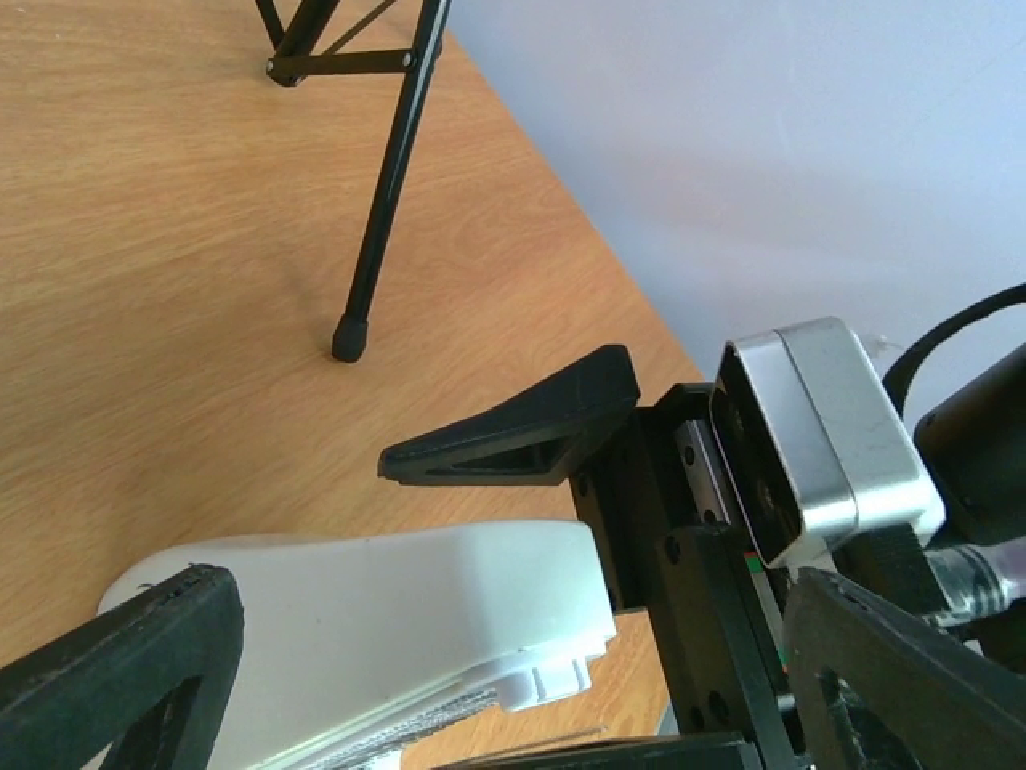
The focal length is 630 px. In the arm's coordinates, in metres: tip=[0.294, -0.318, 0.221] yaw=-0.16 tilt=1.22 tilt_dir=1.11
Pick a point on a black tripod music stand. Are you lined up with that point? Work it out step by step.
Black tripod music stand: at (294, 60)
Going straight down, the gripper lands at: (399, 647)
Gap right in the picture ≈ -0.053 m
Gap up in the picture ≈ 0.364 m
Picture right, in the arm's axes = (cos(yaw), sin(yaw)) = (cos(-0.16), sin(-0.16)) = (0.987, -0.159)
Picture up, in the arm's axes = (-sin(yaw), cos(yaw)) = (0.159, 0.987)
Move = gap right * picture right + gap up * picture up = -0.053 * (0.987, -0.159) + 0.364 * (0.159, 0.987) = (0.006, 0.368) m
Goal = tip + move = (0.294, -0.318) + (0.006, 0.368) = (0.300, 0.050) m
Distance to move = sqrt(0.006^2 + 0.368^2) = 0.368 m
Lined up (within 0.02 m)? 0.368 >= 0.02, so no
